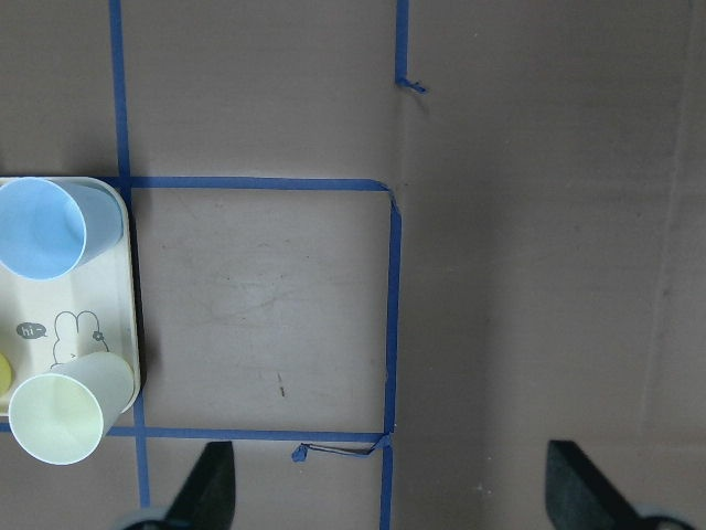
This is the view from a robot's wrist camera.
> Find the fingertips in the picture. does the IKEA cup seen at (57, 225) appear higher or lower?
higher
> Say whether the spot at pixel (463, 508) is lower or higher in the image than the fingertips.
lower
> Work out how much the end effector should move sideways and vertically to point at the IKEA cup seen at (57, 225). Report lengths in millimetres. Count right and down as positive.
[-274, -61]
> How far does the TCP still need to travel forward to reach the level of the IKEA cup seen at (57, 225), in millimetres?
291
